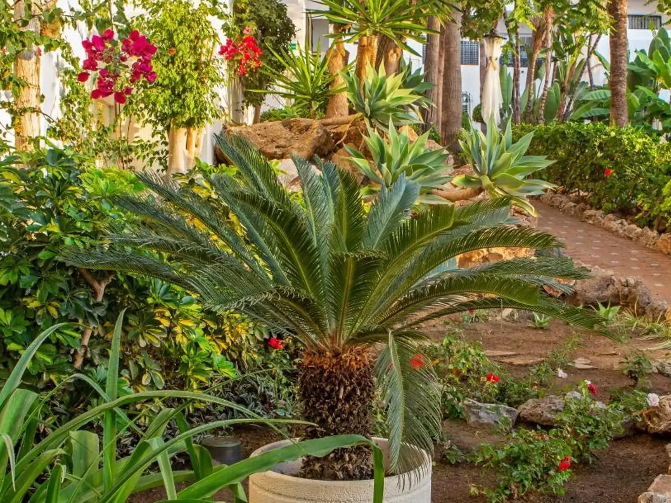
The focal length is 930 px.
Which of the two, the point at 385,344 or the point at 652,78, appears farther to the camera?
the point at 652,78

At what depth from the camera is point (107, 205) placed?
418 centimetres

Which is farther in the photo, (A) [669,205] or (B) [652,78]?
(B) [652,78]

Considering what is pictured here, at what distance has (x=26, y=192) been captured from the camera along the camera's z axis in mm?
4006

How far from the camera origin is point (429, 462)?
3.42 metres

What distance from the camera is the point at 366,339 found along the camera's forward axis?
3418mm

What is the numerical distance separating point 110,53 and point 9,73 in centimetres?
71

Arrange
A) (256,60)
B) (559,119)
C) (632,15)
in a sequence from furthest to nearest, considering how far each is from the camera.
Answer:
(632,15) > (559,119) > (256,60)

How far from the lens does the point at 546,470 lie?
14.9 ft

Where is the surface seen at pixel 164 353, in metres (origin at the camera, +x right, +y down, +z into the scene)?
(-0.83, 0.49, 4.54)

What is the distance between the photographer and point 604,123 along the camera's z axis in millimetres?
16095

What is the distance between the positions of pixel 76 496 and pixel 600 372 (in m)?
5.00

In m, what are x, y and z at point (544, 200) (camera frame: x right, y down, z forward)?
(3.88, -0.95, 17.09)

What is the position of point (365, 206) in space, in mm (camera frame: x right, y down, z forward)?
(283, -422, 8657)

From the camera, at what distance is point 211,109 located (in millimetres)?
8611

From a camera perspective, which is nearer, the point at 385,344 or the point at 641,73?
the point at 385,344

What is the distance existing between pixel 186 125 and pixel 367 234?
535cm

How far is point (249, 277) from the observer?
340 cm

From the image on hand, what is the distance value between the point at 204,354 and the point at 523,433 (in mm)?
1667

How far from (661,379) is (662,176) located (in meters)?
7.20

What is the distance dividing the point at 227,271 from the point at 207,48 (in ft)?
18.2

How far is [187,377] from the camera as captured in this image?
4.38m

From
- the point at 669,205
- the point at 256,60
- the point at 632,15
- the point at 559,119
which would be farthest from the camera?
the point at 632,15
